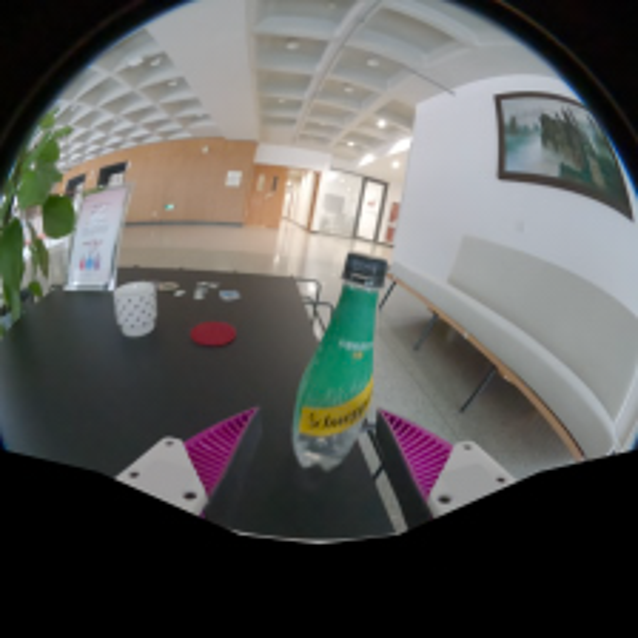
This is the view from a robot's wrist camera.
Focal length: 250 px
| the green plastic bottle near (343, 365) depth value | 183 mm |
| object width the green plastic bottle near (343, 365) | 47 mm |
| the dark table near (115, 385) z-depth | 252 mm |
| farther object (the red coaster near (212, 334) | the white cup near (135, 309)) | The red coaster |
